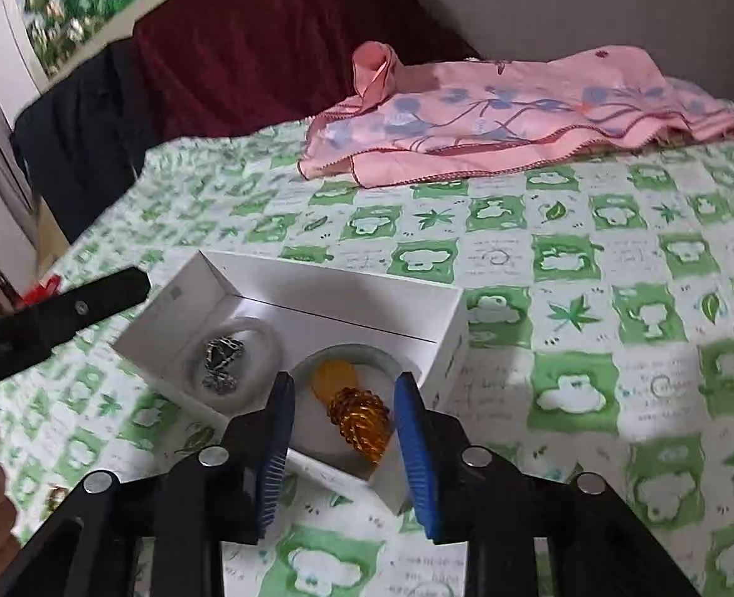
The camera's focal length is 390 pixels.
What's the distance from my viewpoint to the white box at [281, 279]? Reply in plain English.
Maybe 223 millimeters.
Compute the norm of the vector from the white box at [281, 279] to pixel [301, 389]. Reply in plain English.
approx 66 millimeters
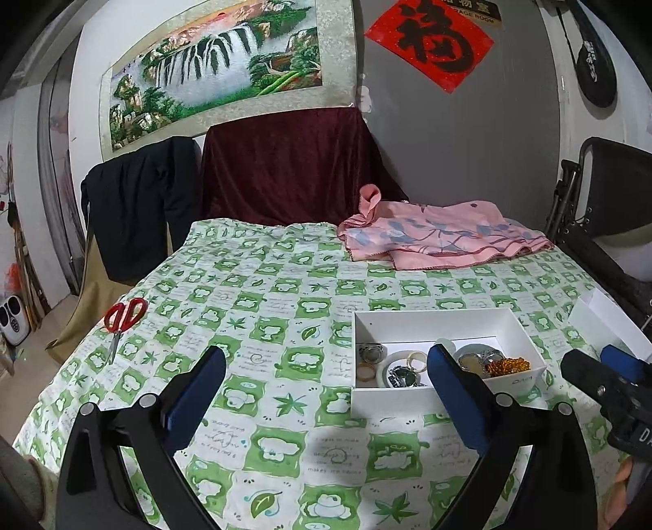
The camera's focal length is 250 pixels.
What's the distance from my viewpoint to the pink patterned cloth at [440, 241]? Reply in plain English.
Maybe 459 millimeters.
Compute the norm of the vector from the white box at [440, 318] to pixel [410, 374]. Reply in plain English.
approx 68 millimeters
